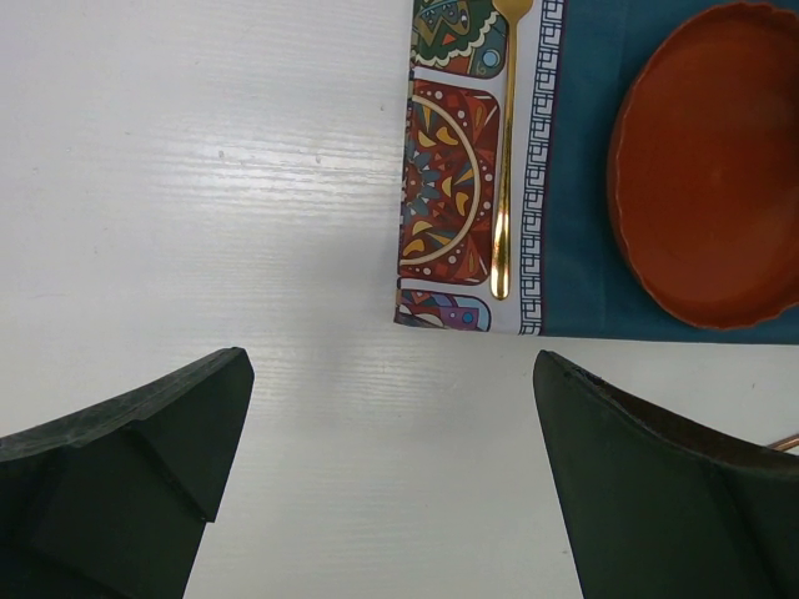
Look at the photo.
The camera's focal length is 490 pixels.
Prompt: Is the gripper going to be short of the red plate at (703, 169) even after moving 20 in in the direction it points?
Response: no

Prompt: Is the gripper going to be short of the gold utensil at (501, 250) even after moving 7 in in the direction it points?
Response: no

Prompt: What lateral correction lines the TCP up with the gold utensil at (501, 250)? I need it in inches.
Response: right by 2.3

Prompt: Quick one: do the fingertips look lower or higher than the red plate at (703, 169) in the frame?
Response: lower

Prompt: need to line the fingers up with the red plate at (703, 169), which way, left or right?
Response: right

